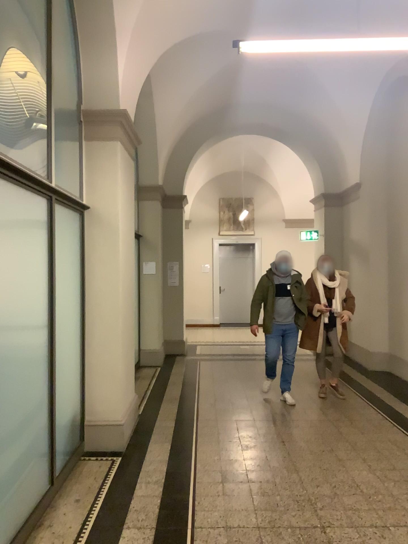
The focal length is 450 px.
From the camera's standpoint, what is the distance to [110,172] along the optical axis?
13.4 ft

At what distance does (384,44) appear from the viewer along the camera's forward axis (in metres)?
2.77

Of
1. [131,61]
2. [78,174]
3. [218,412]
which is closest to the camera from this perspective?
[78,174]

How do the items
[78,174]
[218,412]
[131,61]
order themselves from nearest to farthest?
[78,174] < [131,61] < [218,412]

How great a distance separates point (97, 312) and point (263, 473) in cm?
195

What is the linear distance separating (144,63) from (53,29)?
1.52m

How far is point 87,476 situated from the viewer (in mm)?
3486

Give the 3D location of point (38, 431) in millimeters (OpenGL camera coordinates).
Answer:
(-1067, -1070, -2924)

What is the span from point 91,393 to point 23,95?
8.47ft

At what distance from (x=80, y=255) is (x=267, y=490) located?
2.50 meters

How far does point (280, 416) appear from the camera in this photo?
483 cm

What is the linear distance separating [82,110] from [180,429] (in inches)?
125

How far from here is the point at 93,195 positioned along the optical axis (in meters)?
4.12

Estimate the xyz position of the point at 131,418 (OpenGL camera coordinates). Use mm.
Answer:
(-702, -1501, -4445)

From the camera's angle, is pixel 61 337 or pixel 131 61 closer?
pixel 61 337

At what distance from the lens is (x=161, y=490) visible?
128 inches

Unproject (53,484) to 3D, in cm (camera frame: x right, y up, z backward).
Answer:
(-110, -160, -331)

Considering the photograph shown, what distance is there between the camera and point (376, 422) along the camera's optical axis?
4.64 m

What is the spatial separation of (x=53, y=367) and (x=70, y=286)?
0.93 meters

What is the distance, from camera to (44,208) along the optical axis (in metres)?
3.00

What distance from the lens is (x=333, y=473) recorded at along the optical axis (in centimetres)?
350
